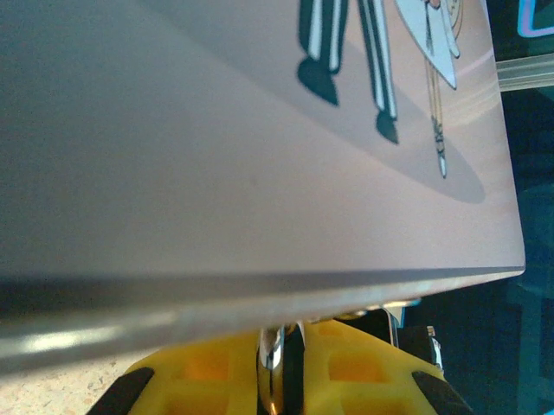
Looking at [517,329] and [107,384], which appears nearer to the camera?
[107,384]

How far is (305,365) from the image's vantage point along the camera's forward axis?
0.06 m

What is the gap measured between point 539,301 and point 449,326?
13.8cm

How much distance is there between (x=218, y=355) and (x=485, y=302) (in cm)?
61.5

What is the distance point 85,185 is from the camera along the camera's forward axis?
0.03 metres

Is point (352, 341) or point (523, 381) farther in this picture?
point (523, 381)

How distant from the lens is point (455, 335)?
1.860ft

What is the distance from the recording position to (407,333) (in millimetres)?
184

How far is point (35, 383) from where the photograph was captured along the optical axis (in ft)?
0.39

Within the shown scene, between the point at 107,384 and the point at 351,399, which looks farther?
the point at 107,384

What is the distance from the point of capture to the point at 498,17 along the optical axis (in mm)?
478

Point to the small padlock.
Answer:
(291, 380)

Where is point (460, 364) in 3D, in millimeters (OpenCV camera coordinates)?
(305, 263, 556)

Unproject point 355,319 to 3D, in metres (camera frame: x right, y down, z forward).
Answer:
(0.046, 0.066, 0.198)

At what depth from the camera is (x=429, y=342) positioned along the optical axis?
184 mm

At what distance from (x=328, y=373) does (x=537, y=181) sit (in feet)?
2.10

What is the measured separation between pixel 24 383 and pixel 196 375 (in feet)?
0.30

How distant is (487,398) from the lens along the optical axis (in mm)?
528
